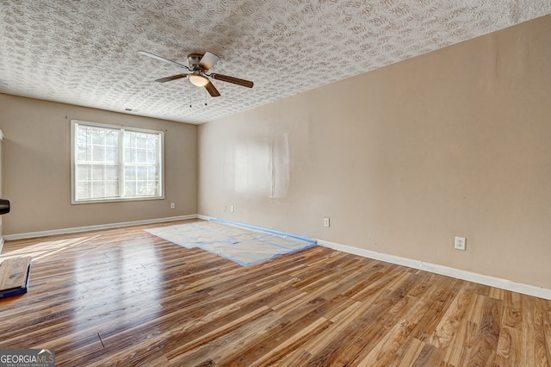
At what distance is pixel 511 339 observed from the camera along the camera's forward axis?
1625 millimetres

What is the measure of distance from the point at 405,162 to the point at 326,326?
6.97 ft

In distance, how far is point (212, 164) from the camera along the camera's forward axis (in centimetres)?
619

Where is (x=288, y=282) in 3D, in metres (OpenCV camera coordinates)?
(0.13, 0.99, 2.53)

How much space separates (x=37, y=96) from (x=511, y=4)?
639 centimetres

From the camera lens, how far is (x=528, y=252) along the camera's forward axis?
226 centimetres

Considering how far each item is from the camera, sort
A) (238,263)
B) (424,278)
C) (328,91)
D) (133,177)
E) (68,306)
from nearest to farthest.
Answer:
(68,306), (424,278), (238,263), (328,91), (133,177)

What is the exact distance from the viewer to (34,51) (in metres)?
2.75

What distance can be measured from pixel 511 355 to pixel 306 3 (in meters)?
2.77

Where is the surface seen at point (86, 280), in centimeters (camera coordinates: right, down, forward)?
(-192, 98, 255)

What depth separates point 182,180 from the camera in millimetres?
6391

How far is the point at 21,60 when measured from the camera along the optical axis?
2957mm

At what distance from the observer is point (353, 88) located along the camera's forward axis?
3471 millimetres

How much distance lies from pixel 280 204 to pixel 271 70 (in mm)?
2253

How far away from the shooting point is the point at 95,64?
3.07 metres

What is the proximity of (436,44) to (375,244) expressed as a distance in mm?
2361

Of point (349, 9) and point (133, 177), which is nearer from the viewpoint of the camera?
point (349, 9)

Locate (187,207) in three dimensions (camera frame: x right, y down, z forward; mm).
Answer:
(-2284, 613, 6504)

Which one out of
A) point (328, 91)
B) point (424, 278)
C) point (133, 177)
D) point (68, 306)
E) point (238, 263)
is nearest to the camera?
point (68, 306)

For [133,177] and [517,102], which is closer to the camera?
[517,102]

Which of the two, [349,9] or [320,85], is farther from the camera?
[320,85]

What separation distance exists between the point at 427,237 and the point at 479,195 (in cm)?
67

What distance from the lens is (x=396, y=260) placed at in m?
3.06
